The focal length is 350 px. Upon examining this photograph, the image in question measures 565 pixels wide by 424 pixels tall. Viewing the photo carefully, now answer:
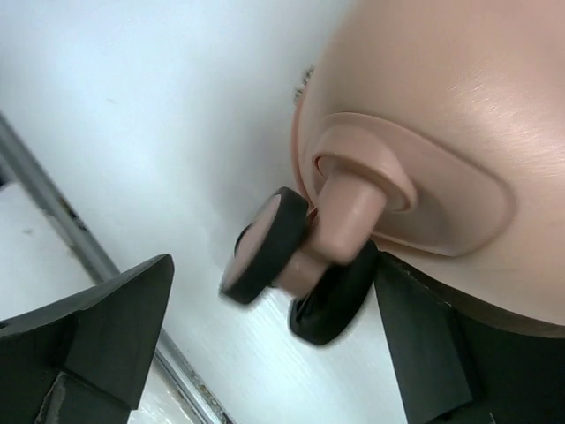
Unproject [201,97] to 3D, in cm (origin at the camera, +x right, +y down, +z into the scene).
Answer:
(-8.0, -11.9, 35.4)

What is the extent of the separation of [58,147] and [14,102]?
6.3cm

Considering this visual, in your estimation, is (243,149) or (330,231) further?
(243,149)

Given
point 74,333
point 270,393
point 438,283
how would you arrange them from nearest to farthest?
point 74,333 < point 438,283 < point 270,393

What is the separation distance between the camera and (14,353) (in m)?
0.064

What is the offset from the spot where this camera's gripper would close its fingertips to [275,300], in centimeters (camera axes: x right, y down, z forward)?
(0.0, 6.1, 18.0)

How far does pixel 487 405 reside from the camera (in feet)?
0.222

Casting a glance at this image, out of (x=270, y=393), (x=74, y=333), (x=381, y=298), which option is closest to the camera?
(x=74, y=333)

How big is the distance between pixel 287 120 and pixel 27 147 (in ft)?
0.823

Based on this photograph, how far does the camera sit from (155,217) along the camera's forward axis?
33.4 centimetres

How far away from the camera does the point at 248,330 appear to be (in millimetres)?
324

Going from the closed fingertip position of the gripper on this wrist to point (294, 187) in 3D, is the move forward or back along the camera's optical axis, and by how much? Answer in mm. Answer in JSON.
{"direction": "forward", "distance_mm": 193}

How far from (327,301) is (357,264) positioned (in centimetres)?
2.0

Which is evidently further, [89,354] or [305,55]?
[305,55]

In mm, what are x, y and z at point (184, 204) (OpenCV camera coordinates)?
(-92, -11, 338)

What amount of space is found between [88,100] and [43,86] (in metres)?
0.046

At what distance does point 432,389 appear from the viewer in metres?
0.092

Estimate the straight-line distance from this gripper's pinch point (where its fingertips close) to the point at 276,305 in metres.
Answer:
0.191

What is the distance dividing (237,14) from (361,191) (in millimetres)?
321

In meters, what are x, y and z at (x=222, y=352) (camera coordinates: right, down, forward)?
(-0.054, 0.125, 0.320)

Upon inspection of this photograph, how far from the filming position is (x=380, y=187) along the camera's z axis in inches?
5.28

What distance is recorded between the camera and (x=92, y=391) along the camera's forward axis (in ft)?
0.292

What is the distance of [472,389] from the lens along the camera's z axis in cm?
7.1

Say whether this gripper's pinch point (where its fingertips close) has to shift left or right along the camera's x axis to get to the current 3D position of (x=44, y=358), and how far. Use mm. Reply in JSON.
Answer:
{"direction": "left", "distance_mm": 43}

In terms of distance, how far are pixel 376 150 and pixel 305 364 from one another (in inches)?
9.91

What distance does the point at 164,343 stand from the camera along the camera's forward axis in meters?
0.319

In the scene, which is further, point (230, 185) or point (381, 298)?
point (230, 185)
